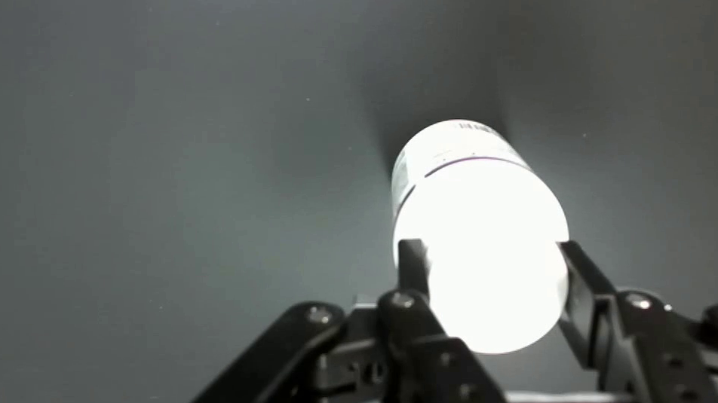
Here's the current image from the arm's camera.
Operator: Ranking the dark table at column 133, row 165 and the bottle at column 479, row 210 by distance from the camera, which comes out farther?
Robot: The dark table
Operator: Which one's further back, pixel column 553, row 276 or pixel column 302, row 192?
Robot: Pixel column 302, row 192
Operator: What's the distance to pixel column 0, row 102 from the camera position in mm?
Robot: Around 255 mm
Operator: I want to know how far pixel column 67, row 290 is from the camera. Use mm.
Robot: Around 280 mm
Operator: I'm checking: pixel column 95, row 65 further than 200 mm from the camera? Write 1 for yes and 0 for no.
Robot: 1
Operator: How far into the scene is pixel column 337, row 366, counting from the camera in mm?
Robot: Around 115 mm
